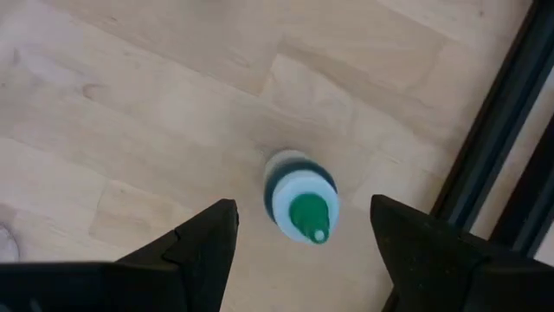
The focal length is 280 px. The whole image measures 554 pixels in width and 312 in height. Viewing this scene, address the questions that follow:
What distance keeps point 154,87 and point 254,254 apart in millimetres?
148

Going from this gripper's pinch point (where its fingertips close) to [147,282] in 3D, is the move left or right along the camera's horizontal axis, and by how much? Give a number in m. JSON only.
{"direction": "left", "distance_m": 0.032}

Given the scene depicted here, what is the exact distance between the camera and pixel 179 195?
0.705 feet

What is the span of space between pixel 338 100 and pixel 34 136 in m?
0.229

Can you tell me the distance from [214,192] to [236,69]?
0.309 feet

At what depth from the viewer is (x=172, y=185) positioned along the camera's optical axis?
214 millimetres

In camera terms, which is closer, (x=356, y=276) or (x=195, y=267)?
(x=195, y=267)

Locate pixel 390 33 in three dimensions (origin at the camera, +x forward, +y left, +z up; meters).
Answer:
(0.208, -0.084, 0.092)

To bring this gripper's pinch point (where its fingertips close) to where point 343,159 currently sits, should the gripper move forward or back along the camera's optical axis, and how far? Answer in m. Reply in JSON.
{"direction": "forward", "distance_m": 0.107}

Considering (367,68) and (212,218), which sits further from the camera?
(367,68)

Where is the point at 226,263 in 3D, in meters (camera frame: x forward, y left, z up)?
(0.088, 0.017, -0.034)

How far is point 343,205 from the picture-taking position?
0.219 meters

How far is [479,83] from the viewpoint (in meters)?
0.213

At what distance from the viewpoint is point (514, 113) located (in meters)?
0.201

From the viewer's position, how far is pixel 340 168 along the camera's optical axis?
217 mm

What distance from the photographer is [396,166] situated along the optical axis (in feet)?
0.714

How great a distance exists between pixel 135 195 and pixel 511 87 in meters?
0.290

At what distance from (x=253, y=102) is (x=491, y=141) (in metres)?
0.177

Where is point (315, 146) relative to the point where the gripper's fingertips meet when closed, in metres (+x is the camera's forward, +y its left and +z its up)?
(0.105, -0.017, 0.026)

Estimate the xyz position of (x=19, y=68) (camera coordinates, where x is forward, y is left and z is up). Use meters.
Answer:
(0.202, 0.189, 0.065)

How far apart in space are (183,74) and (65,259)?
6.75 inches

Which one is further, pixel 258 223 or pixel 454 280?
pixel 258 223

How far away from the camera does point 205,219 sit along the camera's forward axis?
0.263 feet

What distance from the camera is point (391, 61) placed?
0.689 ft

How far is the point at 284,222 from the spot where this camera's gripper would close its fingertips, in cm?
2.2
